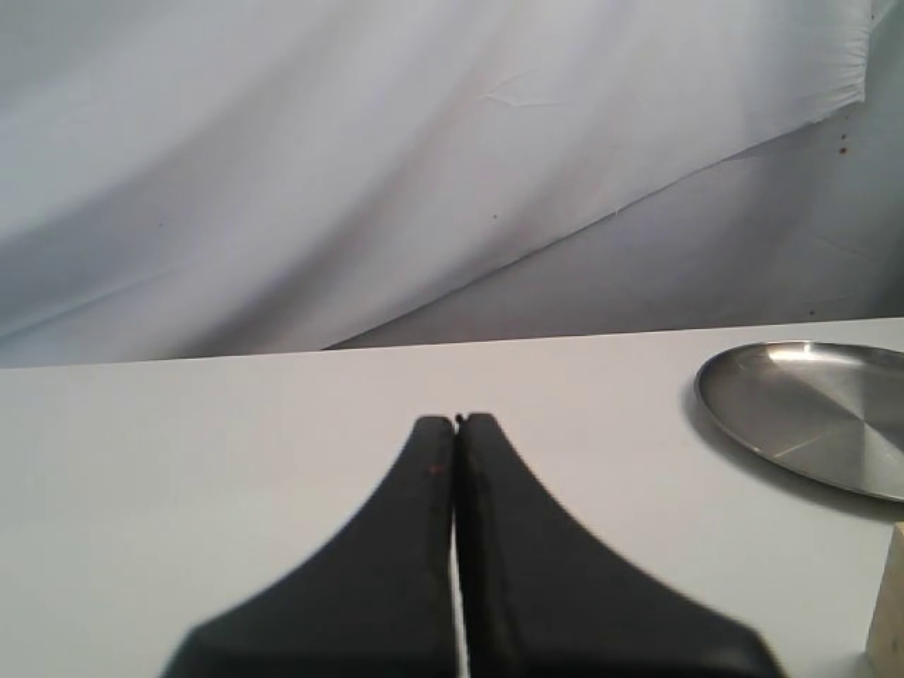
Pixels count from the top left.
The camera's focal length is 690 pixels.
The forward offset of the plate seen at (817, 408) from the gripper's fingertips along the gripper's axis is 29.3 centimetres.
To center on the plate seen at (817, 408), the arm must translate right.
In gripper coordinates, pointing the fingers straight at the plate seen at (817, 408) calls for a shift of 23.1 centimetres to the right and 14.4 centimetres down.
